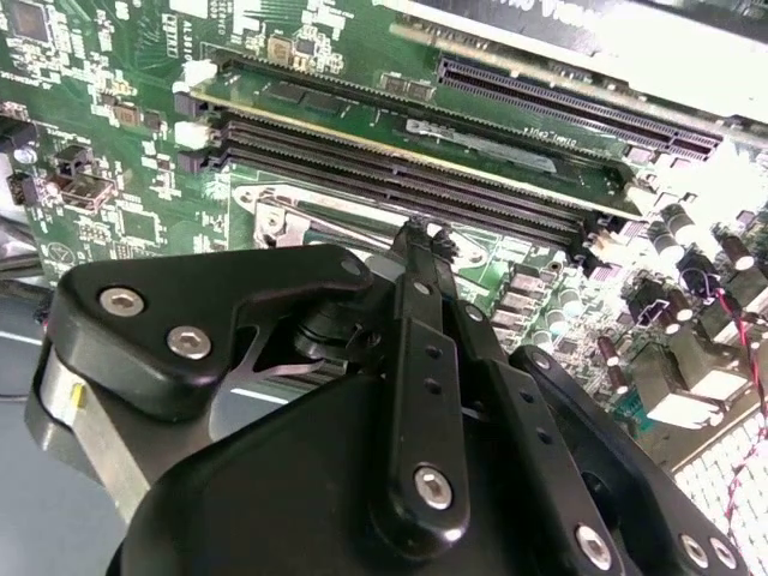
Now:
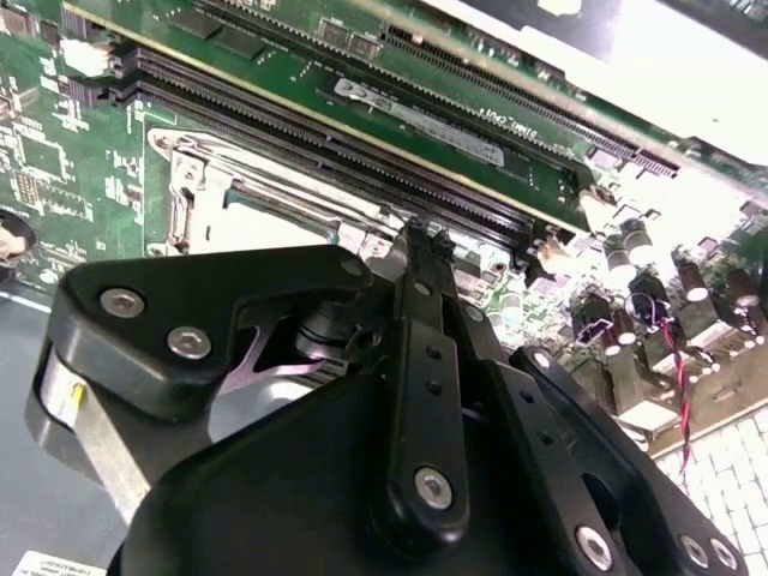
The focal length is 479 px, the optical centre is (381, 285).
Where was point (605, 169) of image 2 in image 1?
[641, 164]
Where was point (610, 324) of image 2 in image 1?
[666, 303]
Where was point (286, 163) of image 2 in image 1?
[357, 200]
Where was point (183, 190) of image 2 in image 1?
[265, 237]
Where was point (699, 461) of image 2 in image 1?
out of view
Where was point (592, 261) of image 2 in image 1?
[640, 248]
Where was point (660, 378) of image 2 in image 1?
[723, 349]
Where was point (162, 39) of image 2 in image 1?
[267, 108]
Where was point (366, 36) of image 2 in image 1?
[421, 82]
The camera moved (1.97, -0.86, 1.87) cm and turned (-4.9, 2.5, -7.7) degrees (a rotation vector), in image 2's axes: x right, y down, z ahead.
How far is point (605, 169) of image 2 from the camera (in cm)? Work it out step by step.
Same point in image 1: (641, 164)
Lens distortion: small
With the camera's turn undone = (641, 164) rotated by (4.9, -2.5, 7.7) degrees = (636, 158)
Disparity in x = 636 - 605 = 31 px
Pixels from centre = 636 - 381 = 255 px
Depth = (focal length · move right - pixels from centre · move ahead) / disparity = (479 · 1.97 - 255 · 1.87) / 31 = (943.63 - 476.85) / 31 = 466.78 / 31 = 15.1 cm
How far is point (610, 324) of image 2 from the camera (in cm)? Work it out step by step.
Same point in image 1: (666, 303)
Lens distortion: small
With the camera's turn undone = (666, 303) rotated by (4.9, -2.5, 7.7) degrees = (636, 298)
Disparity in x = 636 - 610 = 26 px
Pixels from centre = 636 - 381 = 255 px
Depth = (focal length · move right - pixels from centre · move ahead) / disparity = (479 · 1.97 - 255 · 1.87) / 26 = (943.63 - 476.85) / 26 = 466.78 / 26 = 18.0 cm
